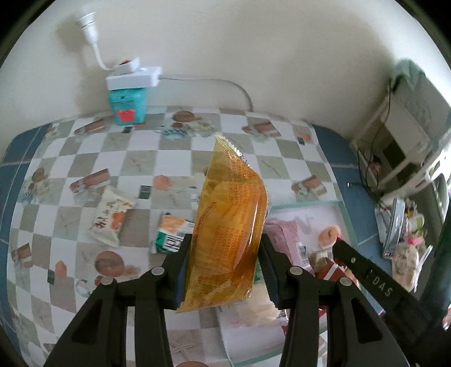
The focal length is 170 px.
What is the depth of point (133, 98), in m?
0.27
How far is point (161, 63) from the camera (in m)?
0.27
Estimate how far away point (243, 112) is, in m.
0.41
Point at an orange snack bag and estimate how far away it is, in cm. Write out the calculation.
Location: (230, 217)
Edge pixels: (195, 222), (260, 235)
Apparent size = √((260 - 195)² + (235 - 222)²) = 66 px
Real size ≈ 4.0 cm
Distance = focal length × real size / apparent size = 170 × 4.0 / 66 = 10.3 cm
